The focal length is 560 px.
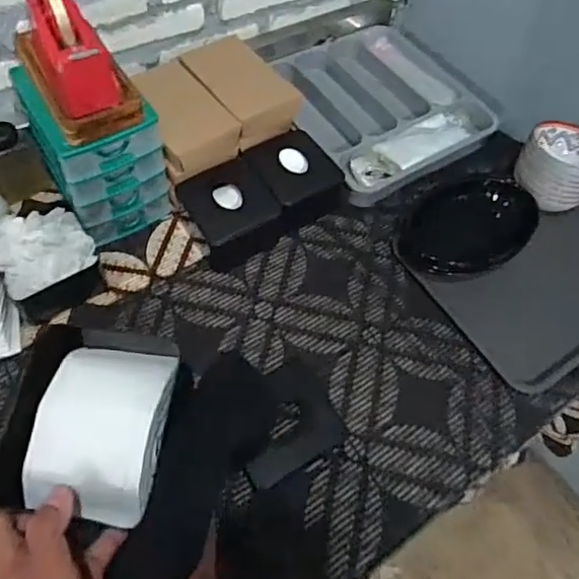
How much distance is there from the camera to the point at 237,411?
0.739m

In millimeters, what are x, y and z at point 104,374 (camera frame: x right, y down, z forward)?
(-149, 63, 478)

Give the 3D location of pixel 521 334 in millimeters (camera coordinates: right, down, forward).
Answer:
(383, 64, 965)

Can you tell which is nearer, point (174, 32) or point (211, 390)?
point (211, 390)

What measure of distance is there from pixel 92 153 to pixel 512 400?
0.619 metres

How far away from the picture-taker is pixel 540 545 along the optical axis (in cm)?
156.2

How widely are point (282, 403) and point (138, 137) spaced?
1.271ft

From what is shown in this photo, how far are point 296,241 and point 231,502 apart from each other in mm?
362

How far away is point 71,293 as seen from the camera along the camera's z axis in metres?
0.783

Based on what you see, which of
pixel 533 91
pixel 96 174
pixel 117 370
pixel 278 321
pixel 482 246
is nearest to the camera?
pixel 117 370

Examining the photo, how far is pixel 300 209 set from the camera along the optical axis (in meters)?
0.892

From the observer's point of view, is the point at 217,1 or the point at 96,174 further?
the point at 217,1

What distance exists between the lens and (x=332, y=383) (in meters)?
0.762

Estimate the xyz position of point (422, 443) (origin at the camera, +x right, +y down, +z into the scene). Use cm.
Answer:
(16.0, 17.6, 73.2)

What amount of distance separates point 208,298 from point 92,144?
269 mm

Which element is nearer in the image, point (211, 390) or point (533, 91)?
point (211, 390)

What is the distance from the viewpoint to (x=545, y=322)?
0.945m

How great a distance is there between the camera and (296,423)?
2.423 feet

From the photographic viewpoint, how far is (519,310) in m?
0.969

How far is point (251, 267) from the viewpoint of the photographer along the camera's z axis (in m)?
0.847

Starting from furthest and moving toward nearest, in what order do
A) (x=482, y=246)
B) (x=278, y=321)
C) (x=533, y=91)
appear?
1. (x=533, y=91)
2. (x=482, y=246)
3. (x=278, y=321)

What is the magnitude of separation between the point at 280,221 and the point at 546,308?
1.501ft

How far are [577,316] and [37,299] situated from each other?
2.637 ft
